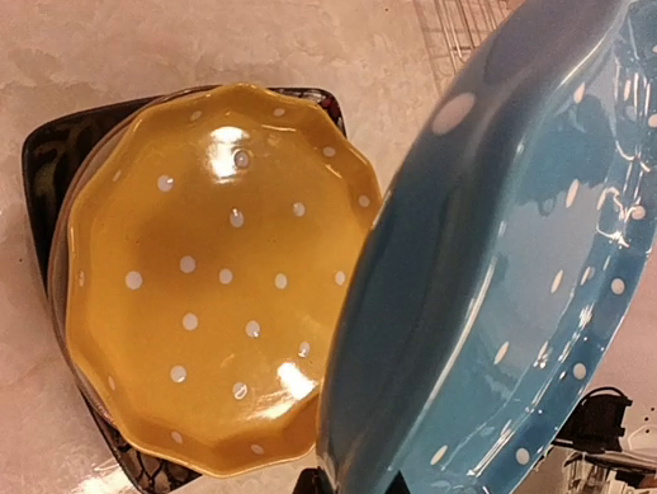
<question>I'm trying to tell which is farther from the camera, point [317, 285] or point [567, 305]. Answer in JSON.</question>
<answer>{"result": "point [317, 285]"}</answer>
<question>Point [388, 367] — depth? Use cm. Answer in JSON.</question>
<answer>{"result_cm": 6}</answer>
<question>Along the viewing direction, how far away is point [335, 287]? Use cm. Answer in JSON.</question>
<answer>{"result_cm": 27}</answer>
